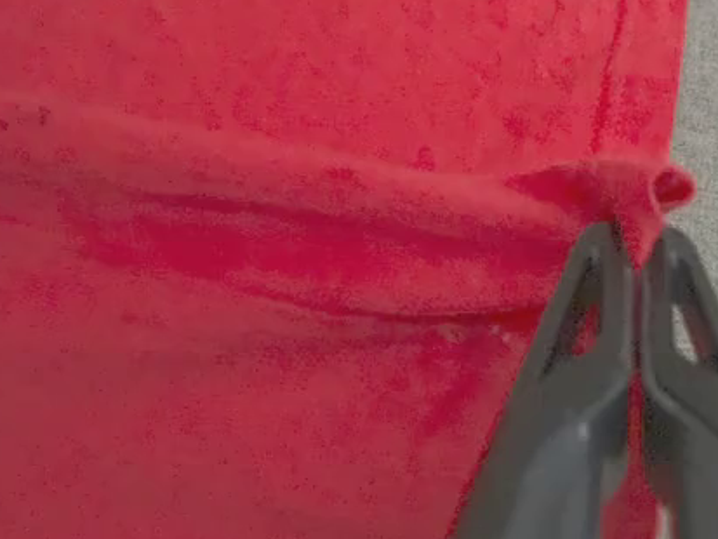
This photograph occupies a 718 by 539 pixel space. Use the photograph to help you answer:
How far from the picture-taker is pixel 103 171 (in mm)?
177

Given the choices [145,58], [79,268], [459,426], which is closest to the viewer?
[459,426]

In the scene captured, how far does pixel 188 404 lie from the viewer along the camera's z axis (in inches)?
6.55

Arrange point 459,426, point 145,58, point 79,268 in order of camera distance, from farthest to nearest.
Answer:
1. point 145,58
2. point 79,268
3. point 459,426

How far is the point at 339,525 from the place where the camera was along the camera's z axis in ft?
0.502

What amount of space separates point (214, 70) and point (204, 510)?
0.100 m

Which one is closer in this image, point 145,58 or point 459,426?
point 459,426

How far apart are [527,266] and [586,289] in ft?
0.176

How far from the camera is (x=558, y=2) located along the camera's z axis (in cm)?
21.3

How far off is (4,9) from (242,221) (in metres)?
0.097

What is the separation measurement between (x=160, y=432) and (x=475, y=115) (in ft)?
0.297

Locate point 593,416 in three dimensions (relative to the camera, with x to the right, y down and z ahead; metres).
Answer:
(0.021, 0.013, 0.077)

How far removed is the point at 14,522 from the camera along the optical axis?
6.36 inches

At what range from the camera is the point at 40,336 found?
17.5 centimetres

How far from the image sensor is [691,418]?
0.074 metres

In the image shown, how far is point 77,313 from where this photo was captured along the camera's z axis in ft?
0.578

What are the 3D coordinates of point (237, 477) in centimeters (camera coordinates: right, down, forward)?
(-1.8, 3.4, 16.0)

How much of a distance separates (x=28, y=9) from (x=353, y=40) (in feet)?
0.251

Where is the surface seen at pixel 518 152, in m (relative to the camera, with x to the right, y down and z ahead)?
(0.035, -0.026, 0.188)

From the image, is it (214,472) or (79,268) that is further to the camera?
(79,268)

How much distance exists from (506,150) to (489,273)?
0.045 meters

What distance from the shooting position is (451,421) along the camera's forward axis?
0.515 ft

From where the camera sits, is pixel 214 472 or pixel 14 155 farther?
pixel 14 155
